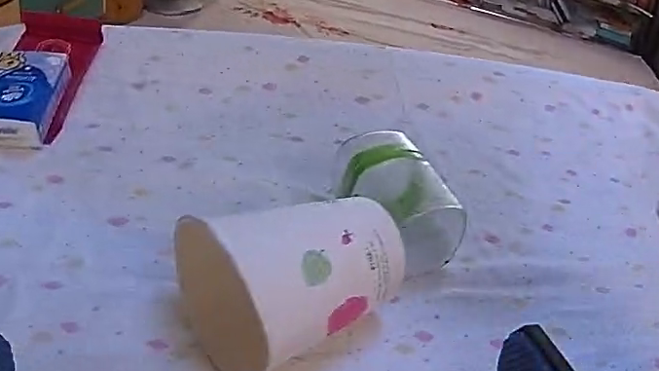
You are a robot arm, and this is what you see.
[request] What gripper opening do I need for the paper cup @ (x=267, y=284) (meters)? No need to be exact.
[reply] 0.06 meters
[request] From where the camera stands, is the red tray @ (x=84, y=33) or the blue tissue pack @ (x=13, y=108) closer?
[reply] The blue tissue pack
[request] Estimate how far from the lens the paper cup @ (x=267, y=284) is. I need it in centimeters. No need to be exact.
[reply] 22 centimeters
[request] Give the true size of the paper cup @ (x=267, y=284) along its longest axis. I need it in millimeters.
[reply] 98 millimeters
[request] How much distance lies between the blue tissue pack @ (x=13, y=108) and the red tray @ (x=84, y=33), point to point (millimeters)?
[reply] 112 millimeters
